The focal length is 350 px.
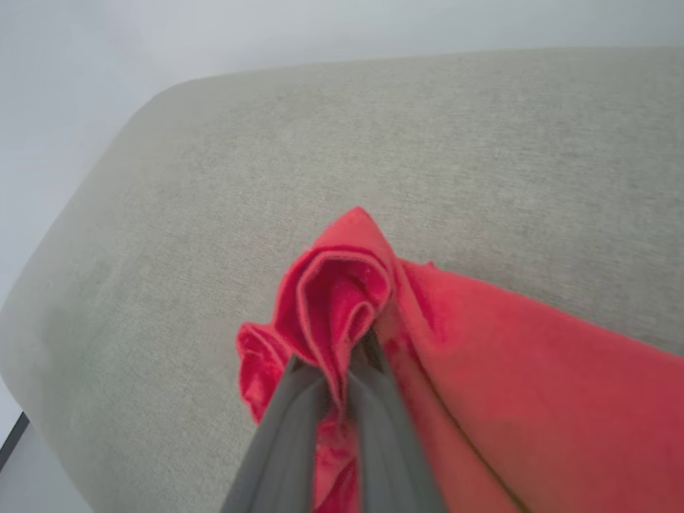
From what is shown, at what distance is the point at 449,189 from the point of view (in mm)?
243

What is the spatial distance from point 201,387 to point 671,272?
288 millimetres

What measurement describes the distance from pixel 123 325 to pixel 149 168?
9.27 inches

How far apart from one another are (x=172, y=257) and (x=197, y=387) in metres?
0.142

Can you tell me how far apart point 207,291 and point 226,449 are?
0.422 feet

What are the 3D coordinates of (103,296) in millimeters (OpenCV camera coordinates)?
(-253, 43, 364)

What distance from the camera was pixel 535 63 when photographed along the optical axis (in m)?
0.287

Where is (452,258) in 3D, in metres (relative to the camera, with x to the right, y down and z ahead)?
(0.067, 0.001, 0.214)

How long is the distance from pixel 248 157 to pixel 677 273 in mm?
346

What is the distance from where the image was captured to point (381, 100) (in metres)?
0.335

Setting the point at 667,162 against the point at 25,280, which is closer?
the point at 667,162

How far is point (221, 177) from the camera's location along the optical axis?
37.2cm

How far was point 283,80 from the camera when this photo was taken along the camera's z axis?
454 mm

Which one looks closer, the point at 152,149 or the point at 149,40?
the point at 152,149

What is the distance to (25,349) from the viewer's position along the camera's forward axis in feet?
1.312

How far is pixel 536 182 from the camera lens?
0.720 feet

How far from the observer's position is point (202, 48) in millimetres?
757

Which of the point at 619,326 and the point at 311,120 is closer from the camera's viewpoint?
the point at 619,326

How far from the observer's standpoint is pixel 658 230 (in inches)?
6.99

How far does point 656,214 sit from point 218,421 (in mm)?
286

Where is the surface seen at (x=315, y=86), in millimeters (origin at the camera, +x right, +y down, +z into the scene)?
(-29, -188, 404)

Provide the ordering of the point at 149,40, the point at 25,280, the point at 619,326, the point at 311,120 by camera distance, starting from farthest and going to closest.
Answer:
the point at 149,40, the point at 25,280, the point at 311,120, the point at 619,326

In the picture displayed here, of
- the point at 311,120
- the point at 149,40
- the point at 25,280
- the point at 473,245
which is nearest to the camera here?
the point at 473,245
